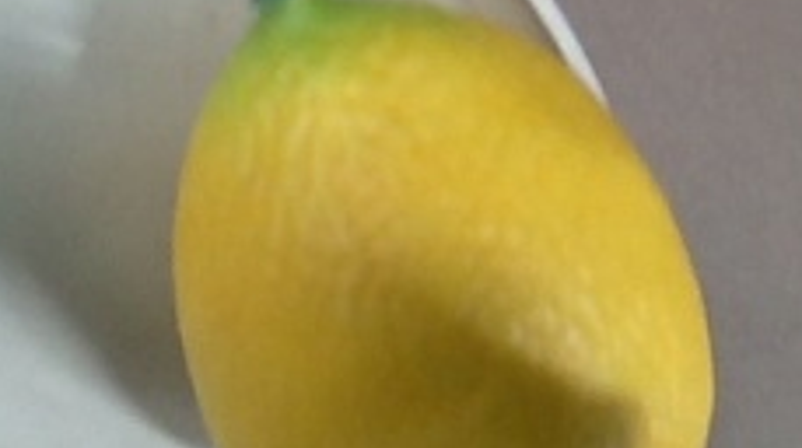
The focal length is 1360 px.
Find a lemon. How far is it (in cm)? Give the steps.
Location: (436, 285)
Endpoints: (172, 250), (710, 407)
Size in the image = √((710 − 172)² + (407 − 250)²) = 560 px
Physical size ≈ 6.3 cm
Depth = focal length × physical size ÷ size in the image = 1360 × 6.3 ÷ 560 = 15.3 cm
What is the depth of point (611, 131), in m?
0.154
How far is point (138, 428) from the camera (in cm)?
18.5
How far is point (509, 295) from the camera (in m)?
0.140
